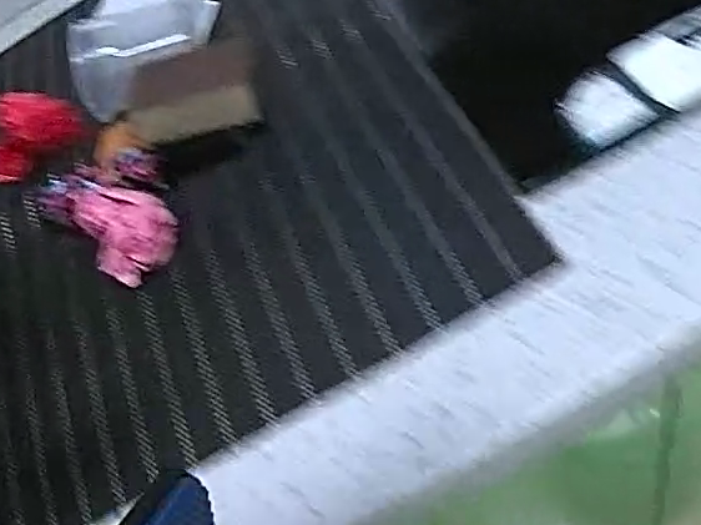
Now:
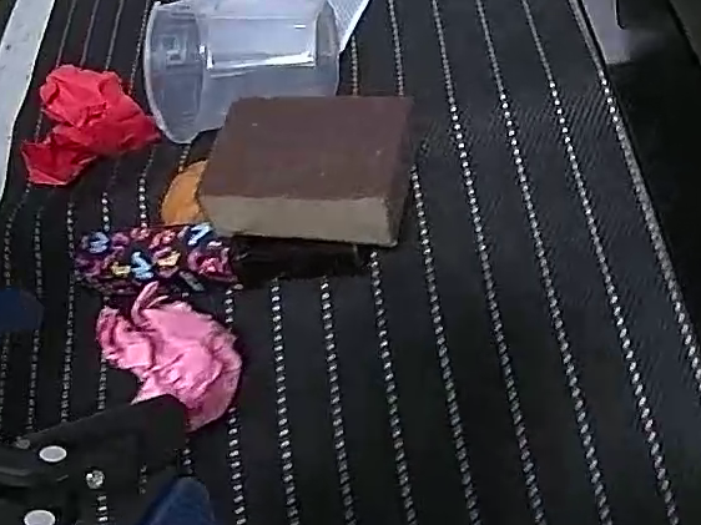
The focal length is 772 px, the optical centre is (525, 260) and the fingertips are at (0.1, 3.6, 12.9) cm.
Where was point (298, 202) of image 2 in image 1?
[189, 99]
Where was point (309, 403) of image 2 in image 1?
[226, 230]
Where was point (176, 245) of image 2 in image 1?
[115, 168]
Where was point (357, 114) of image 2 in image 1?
[218, 49]
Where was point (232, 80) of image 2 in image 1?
[135, 60]
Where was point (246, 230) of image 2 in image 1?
[161, 137]
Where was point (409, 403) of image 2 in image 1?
[290, 207]
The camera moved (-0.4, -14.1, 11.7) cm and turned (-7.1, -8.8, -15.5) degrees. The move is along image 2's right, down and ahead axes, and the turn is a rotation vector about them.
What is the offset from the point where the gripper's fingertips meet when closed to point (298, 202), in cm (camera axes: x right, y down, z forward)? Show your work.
Same point in image 1: (189, 99)
Lens distortion: too large to triangulate
Depth by eye ≈ 24.7 cm
Right of the camera ≈ -7.5 cm
Down from the camera ≈ -1.9 cm
Offset = (right, down, depth) - fingertips = (-7.5, -1.9, 24.7) - (0.1, 3.6, 12.9) = (-7.6, -5.5, 11.8) cm
If I closed now, would that point be between the fingertips? no
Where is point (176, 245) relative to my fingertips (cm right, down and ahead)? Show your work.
Same point in image 1: (115, 168)
Lens distortion: too large to triangulate
Depth by eye ≈ 26.8 cm
Right of the camera ≈ -13.1 cm
Down from the camera ≈ -0.6 cm
Offset = (right, down, depth) - fingertips = (-13.1, -0.6, 26.8) - (0.1, 3.6, 12.9) = (-13.2, -4.2, 13.9) cm
If I closed now, would that point be between the fingertips? no
